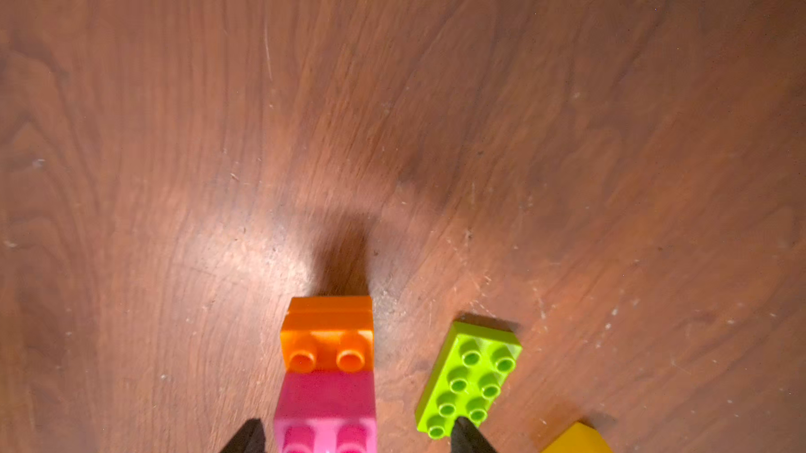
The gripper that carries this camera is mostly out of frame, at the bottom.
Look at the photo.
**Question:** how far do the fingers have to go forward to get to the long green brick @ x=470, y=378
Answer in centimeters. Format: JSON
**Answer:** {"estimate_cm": 4.6}

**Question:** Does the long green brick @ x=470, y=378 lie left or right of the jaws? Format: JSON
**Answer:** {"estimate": "right"}

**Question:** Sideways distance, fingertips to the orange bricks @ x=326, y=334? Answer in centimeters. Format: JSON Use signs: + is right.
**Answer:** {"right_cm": -1.2}

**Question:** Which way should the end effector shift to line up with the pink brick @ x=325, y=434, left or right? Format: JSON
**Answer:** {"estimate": "left"}

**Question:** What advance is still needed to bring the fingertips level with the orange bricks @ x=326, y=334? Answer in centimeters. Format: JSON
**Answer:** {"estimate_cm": 1.9}

